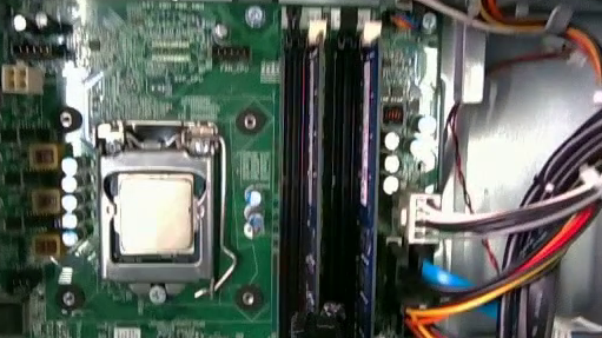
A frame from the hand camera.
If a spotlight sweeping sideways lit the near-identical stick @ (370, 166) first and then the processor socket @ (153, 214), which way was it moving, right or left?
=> left
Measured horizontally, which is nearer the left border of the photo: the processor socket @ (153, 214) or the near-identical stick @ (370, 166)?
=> the processor socket
